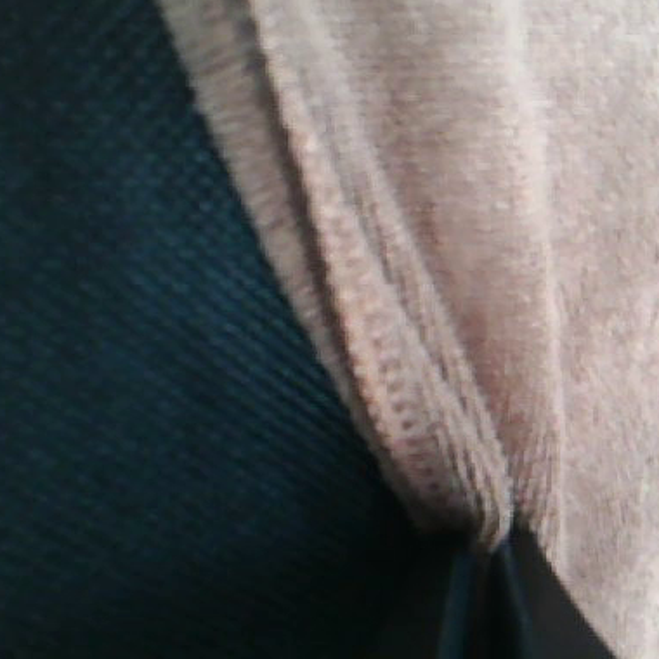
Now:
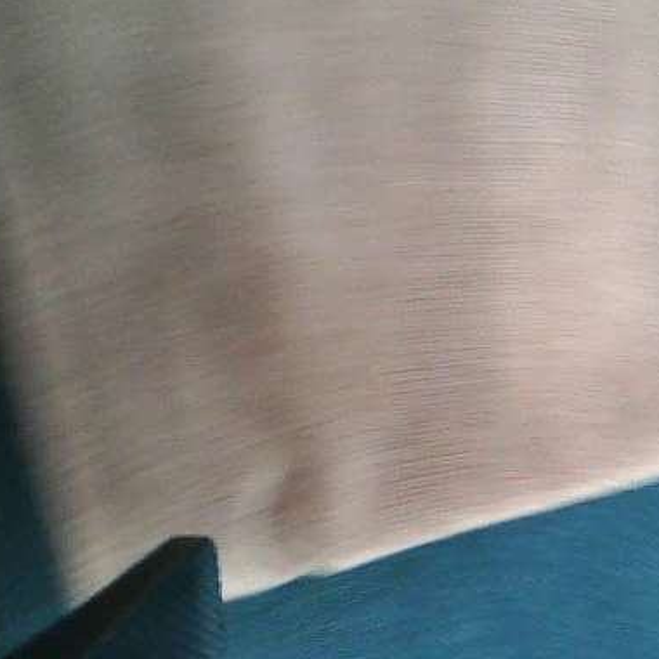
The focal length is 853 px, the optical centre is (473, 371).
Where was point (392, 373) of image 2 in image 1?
out of view
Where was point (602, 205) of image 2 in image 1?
out of view
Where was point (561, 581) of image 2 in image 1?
out of view
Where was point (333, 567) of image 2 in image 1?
out of view
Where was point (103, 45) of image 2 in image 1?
out of view
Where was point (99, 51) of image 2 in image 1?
out of view
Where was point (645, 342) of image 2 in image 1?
out of view
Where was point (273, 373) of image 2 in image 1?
out of view
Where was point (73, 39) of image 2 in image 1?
out of view
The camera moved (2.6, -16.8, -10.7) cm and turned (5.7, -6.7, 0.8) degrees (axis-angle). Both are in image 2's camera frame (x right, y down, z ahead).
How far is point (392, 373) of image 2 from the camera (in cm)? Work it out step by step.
In image 1: out of view, so can't triangulate
Depth by eye: about 18.0 cm
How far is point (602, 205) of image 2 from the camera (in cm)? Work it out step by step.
In image 1: out of view, so can't triangulate
Depth by eye: about 20.4 cm
